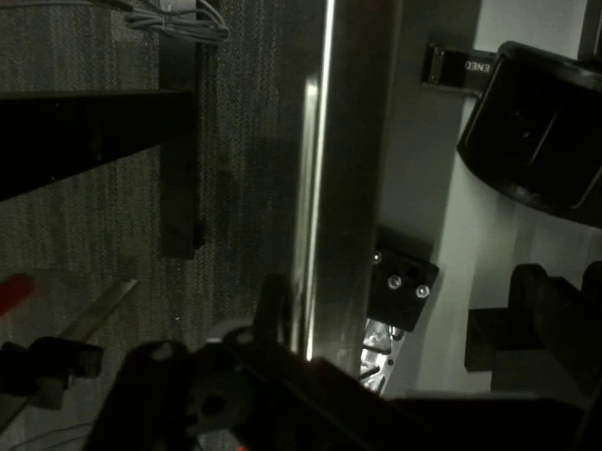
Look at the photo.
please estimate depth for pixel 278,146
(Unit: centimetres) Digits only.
99.0
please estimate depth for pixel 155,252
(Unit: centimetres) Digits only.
106.9
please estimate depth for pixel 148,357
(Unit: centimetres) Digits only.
10.5
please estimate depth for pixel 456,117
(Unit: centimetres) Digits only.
19.5
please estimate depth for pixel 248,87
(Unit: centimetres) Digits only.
95.8
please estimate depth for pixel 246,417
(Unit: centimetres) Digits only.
11.6
